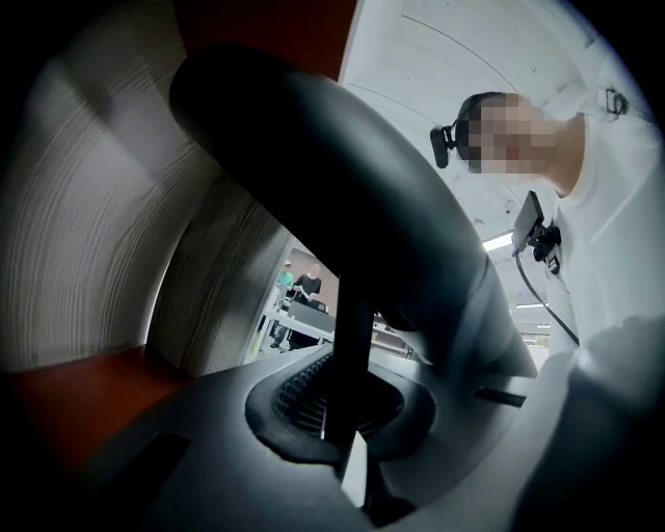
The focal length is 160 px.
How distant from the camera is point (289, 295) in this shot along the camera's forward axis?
8.627 ft

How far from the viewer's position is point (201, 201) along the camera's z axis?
155 millimetres

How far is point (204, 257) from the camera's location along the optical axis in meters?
0.153

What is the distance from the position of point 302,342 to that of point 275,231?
8.334ft

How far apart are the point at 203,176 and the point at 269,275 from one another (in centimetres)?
14.7

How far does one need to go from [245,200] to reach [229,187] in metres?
0.033

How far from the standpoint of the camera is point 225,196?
0.168 m

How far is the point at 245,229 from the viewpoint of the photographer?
6.60 inches

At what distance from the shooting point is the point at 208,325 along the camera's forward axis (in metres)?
0.142

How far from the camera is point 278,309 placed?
226.6cm

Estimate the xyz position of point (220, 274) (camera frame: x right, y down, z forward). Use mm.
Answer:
(-124, 9, 154)

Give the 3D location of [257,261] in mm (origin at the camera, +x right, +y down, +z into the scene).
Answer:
(-83, -6, 164)

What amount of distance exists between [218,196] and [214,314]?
5.66 inches

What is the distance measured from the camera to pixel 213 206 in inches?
6.39

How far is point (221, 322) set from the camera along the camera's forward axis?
0.146 meters

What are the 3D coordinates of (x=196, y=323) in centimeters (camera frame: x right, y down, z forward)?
(-15.3, 6.5, 13.9)
